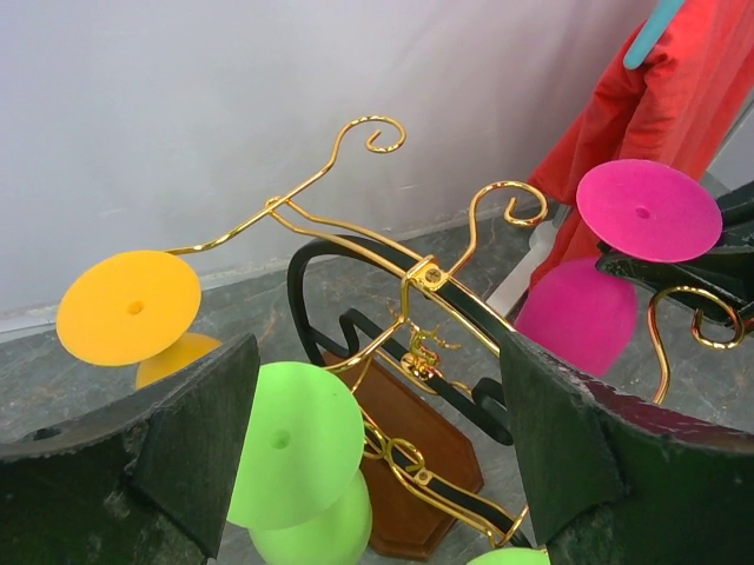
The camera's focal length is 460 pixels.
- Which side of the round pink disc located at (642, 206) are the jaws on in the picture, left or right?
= left
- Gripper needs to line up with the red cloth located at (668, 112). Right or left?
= right
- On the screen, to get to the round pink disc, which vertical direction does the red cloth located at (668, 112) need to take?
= down
